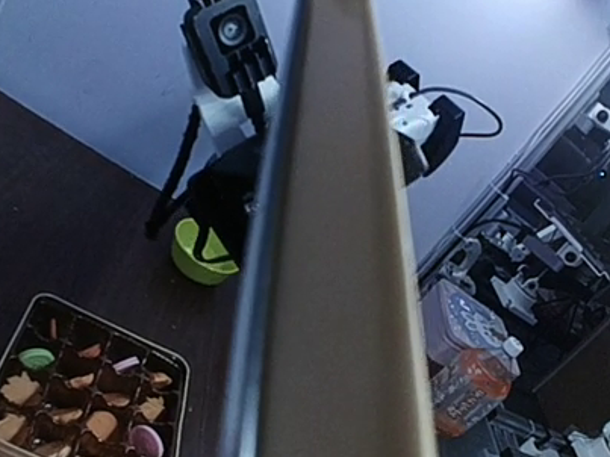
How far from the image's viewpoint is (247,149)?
23.9 centimetres

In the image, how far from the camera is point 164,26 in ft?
2.642

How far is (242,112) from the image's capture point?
256 millimetres

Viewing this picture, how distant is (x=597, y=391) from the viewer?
2462 mm

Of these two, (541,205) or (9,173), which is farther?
(541,205)

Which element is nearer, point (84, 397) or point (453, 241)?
point (84, 397)

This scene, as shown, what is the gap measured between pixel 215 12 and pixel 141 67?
2.257ft

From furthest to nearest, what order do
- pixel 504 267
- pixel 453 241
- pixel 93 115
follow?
pixel 504 267
pixel 453 241
pixel 93 115

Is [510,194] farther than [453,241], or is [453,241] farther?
[453,241]

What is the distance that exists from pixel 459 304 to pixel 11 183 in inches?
30.64

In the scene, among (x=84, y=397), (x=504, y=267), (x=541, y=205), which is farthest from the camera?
(x=504, y=267)

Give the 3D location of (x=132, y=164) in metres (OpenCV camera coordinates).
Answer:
(-0.328, -0.121, 0.928)

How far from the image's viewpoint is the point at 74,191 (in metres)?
0.725

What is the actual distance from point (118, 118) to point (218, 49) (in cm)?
72.9

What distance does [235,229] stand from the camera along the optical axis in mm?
257

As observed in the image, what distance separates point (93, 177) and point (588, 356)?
2.900 meters

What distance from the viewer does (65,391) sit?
42.5 cm

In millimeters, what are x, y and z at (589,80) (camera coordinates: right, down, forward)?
(512, -272, 799)

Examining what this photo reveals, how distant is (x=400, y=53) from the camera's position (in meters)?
0.813

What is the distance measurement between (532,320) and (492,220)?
2.258 ft

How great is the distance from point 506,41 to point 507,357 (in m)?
0.540

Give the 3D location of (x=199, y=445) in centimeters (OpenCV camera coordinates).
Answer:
(-12.0, 23.6, 51.9)

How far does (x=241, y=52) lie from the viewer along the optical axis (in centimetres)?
23.9
